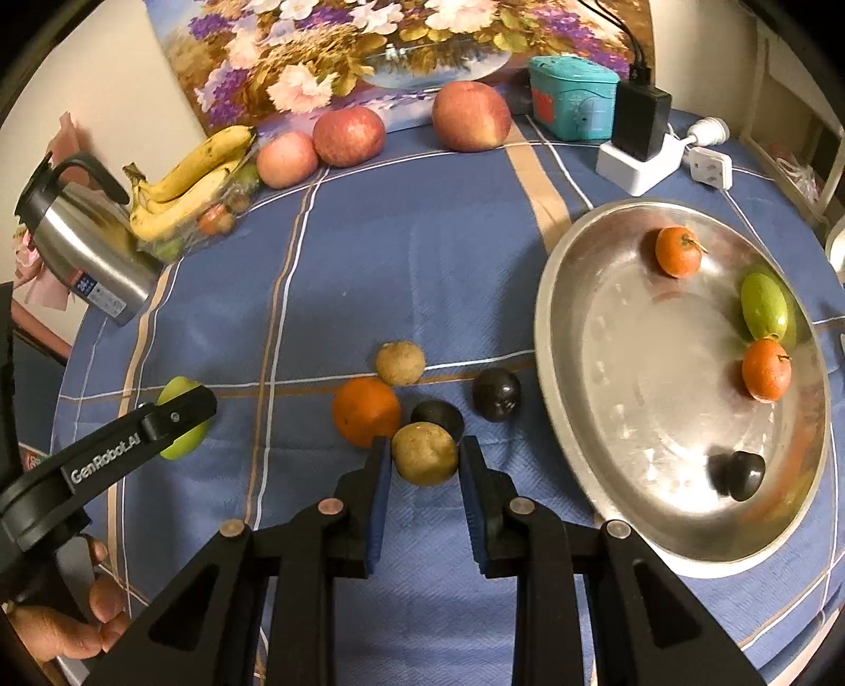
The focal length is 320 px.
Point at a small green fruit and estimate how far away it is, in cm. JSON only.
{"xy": [177, 384], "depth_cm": 15.4}
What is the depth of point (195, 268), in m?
0.298
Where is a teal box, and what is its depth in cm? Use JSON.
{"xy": [573, 117], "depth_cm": 22.5}
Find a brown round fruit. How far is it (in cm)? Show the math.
Pixel: (423, 448)
Edge pixels: (415, 423), (435, 485)
Size in the image = sqrt((435 - 415)**2 + (485 - 423)**2) = 65 px
True size ~ 2.5 cm
Distance = focal length * true size / size in the image = 320 * 2.5 / 65 = 12.3 cm
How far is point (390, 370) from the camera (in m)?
0.169
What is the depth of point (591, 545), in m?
0.064
